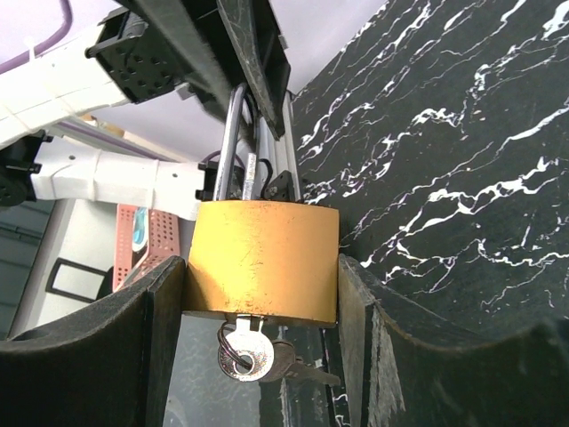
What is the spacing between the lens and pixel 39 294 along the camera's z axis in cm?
206.9

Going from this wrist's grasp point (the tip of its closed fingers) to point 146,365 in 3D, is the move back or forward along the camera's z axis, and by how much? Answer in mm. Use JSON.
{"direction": "back", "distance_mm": 56}

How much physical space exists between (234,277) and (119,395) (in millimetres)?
55

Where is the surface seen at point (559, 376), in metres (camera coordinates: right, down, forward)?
(0.025, 0.015, 0.034)

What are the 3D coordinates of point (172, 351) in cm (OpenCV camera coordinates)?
(-3.5, 4.3, 11.9)

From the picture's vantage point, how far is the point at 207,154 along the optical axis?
2.892ft

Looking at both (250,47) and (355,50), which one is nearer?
(250,47)

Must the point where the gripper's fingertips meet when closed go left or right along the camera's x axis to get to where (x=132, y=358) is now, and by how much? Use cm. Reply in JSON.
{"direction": "left", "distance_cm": 2.5}

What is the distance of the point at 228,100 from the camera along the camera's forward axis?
0.21 meters

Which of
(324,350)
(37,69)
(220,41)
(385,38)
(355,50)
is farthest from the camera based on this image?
(355,50)

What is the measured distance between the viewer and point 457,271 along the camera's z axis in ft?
1.14

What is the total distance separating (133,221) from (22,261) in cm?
147.6

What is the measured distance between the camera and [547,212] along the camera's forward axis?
0.30m

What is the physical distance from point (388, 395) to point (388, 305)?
23mm

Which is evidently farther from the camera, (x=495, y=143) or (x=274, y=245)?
(x=495, y=143)

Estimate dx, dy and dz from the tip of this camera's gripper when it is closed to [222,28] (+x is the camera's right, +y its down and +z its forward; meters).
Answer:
(-0.027, -0.126, 0.073)

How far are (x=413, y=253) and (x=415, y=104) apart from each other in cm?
18.5

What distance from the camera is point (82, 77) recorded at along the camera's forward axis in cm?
33.1

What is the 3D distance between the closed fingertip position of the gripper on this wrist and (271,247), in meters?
0.02

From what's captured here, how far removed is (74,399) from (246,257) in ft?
0.24

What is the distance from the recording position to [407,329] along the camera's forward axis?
75 millimetres

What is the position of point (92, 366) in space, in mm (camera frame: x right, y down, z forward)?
(-34, 27, 67)

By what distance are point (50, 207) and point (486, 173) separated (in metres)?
2.58

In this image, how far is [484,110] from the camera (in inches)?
14.99

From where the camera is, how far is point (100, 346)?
0.07 m

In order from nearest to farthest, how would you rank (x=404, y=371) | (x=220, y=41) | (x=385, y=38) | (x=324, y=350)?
(x=404, y=371), (x=220, y=41), (x=324, y=350), (x=385, y=38)

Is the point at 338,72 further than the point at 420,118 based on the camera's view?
Yes
